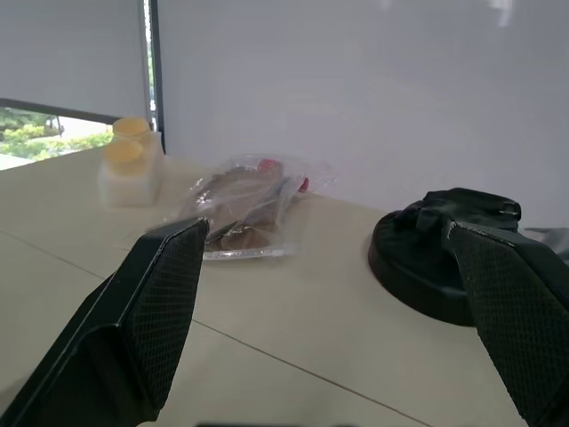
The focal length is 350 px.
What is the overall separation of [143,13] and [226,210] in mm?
644

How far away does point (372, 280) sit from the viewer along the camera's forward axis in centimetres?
42.5

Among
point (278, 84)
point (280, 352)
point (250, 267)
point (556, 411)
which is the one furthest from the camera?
point (278, 84)

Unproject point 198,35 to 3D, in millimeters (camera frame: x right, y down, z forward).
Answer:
(-201, -431, 849)

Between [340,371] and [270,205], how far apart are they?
26.5 centimetres

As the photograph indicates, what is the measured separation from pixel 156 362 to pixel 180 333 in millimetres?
11

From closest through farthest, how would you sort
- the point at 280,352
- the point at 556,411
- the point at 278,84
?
the point at 556,411
the point at 280,352
the point at 278,84

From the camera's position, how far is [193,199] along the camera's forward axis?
508 millimetres

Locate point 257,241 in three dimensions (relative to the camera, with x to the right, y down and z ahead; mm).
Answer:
(-30, 36, 445)

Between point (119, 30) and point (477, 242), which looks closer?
point (477, 242)

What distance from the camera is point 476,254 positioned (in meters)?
0.087

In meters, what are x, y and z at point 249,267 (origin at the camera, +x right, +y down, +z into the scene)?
(-0.039, 0.066, 0.430)

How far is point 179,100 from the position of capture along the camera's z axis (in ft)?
3.093

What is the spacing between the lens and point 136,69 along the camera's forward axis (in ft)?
2.944

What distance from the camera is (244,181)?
0.562 meters

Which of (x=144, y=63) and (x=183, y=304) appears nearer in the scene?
(x=183, y=304)

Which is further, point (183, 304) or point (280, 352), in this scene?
point (280, 352)

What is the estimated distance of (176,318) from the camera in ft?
0.252

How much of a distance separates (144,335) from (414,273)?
36.4 cm

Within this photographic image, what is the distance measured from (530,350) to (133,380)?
7.5 cm

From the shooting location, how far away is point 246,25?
0.795 metres

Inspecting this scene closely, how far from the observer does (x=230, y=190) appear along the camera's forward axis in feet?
1.709

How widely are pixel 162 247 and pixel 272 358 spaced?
26.5 centimetres
